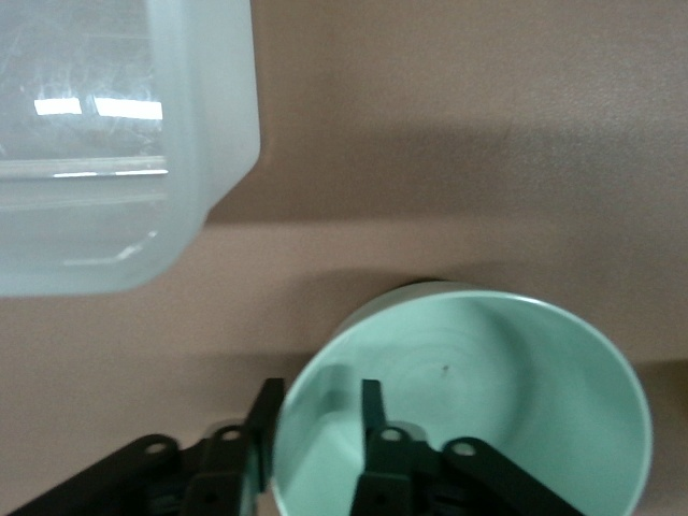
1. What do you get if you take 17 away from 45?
Twenty-eight
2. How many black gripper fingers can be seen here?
There are two black gripper fingers in view.
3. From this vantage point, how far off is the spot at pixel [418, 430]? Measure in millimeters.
144
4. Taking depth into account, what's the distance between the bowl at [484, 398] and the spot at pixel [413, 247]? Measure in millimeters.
69
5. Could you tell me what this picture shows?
A black gripper has its fingers on either side of the rim of a round, pale green container, with a translucent plastic item nearby on a brownish surface.
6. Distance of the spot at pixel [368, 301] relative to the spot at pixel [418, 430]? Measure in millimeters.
50
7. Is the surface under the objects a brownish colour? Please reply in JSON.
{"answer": "yes"}
